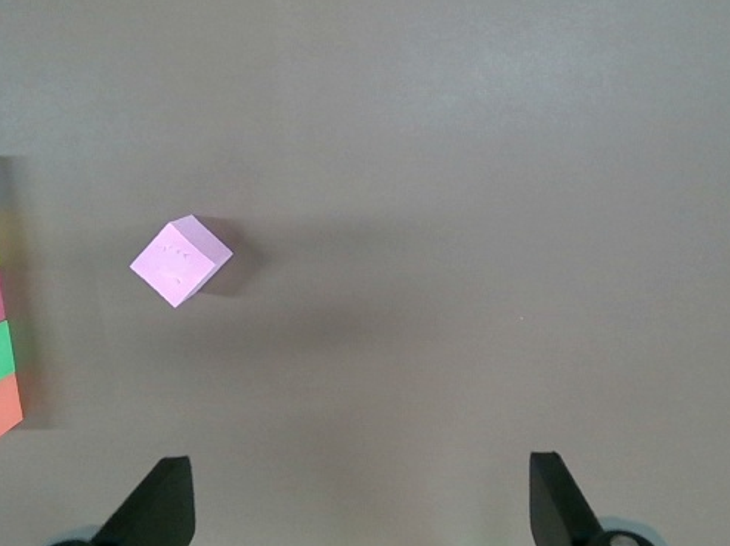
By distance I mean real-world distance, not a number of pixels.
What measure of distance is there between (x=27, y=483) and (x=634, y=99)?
80.9 centimetres

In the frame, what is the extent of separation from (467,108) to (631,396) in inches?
14.34

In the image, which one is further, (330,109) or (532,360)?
(532,360)

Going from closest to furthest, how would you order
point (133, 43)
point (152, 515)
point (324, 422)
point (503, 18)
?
1. point (152, 515)
2. point (503, 18)
3. point (133, 43)
4. point (324, 422)

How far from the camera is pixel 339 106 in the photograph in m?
0.575

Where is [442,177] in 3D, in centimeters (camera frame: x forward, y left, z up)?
(58.3, -8.0, 9.8)

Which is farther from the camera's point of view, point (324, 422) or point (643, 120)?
point (324, 422)

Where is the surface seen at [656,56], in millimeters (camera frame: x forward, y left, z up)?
(537, -287, 213)

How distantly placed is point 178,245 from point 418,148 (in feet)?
0.839

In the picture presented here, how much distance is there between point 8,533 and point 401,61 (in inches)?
28.54

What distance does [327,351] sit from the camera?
2.091ft

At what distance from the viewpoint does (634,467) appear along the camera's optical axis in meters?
0.641

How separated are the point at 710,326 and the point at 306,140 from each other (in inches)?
18.66

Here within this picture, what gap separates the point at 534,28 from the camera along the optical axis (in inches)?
21.32

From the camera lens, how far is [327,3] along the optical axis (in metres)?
0.553

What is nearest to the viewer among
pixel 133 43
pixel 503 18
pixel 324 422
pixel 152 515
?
pixel 152 515

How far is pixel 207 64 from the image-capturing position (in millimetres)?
576

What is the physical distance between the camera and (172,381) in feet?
2.168

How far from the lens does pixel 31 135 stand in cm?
60.7

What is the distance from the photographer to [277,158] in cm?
59.2

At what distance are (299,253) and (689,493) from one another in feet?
1.723

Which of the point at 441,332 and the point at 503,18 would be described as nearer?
the point at 503,18

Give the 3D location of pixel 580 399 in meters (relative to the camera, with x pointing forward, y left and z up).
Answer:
(0.627, -0.240, -0.141)
